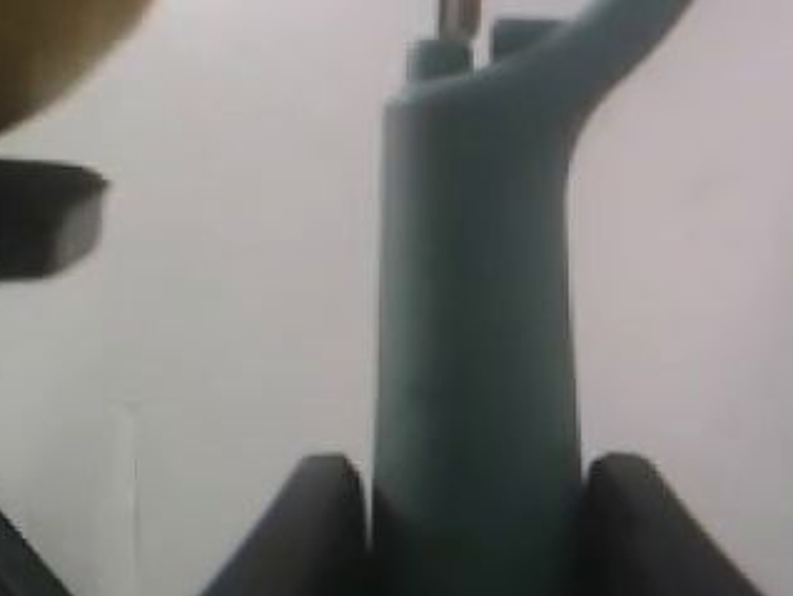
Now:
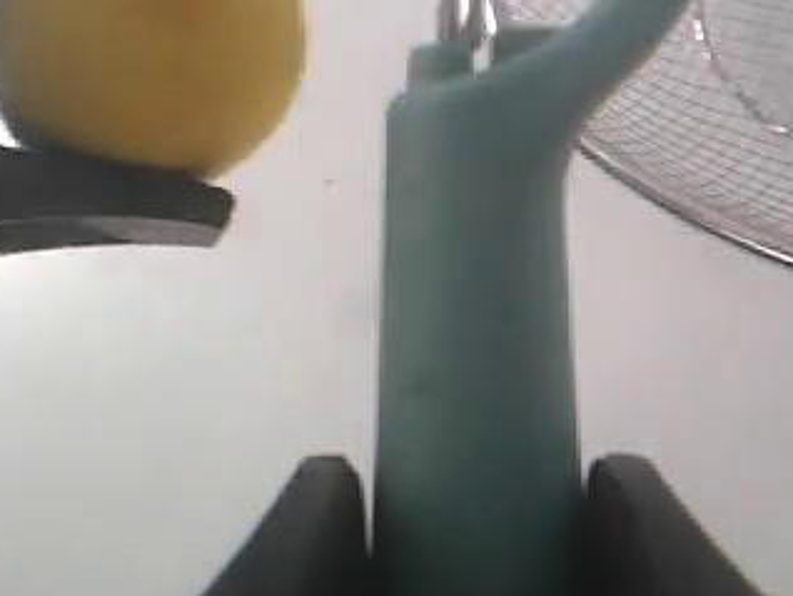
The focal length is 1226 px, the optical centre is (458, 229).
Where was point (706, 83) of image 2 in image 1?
out of view
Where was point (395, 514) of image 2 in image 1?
on the gripper
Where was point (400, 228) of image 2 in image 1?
moved
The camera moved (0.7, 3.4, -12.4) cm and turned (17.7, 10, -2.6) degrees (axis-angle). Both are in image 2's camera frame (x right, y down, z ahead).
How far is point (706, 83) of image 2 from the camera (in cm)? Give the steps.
Match in image 1: out of view, so can't triangulate
Depth ≈ 39.0 cm
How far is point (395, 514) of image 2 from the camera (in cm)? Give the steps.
Match in image 1: it moves with the camera, so can't triangulate
Depth ≈ 10.7 cm
